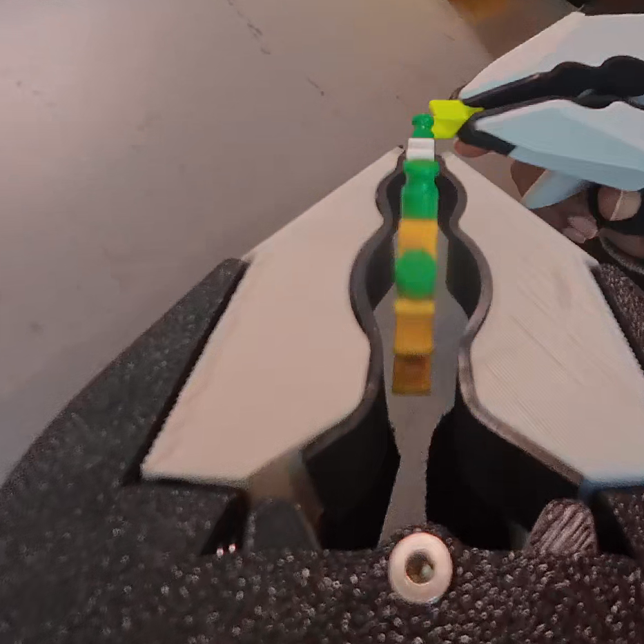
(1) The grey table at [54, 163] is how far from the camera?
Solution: Estimated at 0.188 metres.
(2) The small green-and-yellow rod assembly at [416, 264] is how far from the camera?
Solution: Estimated at 0.106 metres.
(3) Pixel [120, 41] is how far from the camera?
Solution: Estimated at 0.216 metres.
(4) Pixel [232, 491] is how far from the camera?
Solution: Estimated at 0.070 metres.
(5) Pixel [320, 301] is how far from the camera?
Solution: Estimated at 0.091 metres.
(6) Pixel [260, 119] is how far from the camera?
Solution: Estimated at 0.237 metres.
